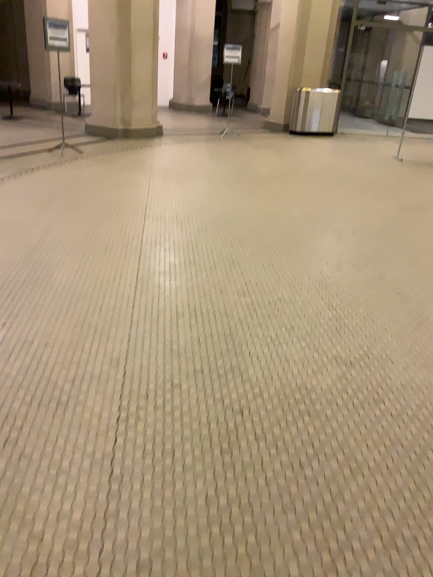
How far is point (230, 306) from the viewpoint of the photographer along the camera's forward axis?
3.17 metres

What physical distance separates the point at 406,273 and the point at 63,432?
9.97 feet

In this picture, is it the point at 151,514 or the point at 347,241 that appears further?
the point at 347,241

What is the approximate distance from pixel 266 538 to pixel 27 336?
5.66ft

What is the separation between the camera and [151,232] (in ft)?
14.5

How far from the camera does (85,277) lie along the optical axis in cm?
345

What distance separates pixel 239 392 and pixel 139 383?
489 millimetres

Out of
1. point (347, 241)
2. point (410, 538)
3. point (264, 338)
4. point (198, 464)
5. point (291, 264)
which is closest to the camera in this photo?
point (410, 538)

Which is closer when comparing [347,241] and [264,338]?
[264,338]

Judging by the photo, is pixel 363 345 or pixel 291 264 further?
pixel 291 264

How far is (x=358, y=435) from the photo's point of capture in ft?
6.95

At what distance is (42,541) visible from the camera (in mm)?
1566

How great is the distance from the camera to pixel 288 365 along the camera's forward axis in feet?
8.52

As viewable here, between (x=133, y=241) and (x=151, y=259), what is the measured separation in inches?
17.4

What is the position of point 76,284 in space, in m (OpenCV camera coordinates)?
(-0.97, 0.01, 3.34)

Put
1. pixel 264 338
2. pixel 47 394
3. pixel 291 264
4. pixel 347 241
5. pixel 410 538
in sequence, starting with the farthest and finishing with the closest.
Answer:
1. pixel 347 241
2. pixel 291 264
3. pixel 264 338
4. pixel 47 394
5. pixel 410 538

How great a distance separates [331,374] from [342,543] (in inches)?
39.9

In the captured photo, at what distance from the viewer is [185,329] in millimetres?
2863

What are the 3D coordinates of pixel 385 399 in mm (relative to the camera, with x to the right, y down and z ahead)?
(840, 577, 2367)

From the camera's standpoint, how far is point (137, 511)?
1.69 meters

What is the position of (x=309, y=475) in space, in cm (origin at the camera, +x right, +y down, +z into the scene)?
(37, 76, 189)

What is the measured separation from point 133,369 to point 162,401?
0.30m

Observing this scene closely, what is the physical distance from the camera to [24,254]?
376 centimetres
